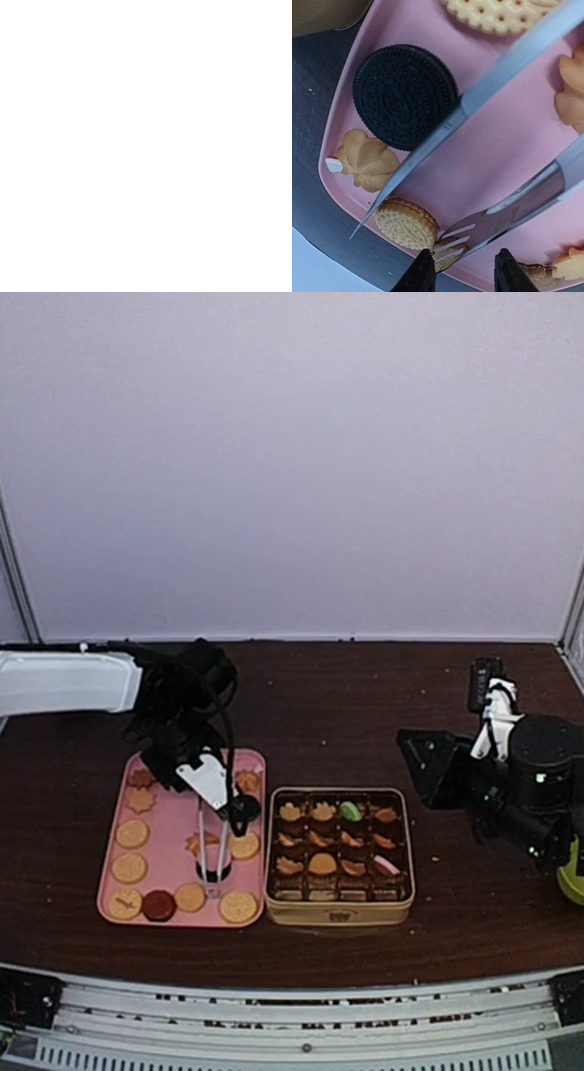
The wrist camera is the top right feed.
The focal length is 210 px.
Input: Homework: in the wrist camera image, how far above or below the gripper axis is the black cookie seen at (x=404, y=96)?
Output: Up 0.075 m
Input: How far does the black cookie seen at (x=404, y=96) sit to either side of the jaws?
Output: Left 0.024 m
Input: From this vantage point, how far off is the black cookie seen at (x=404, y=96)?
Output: 0.076 m
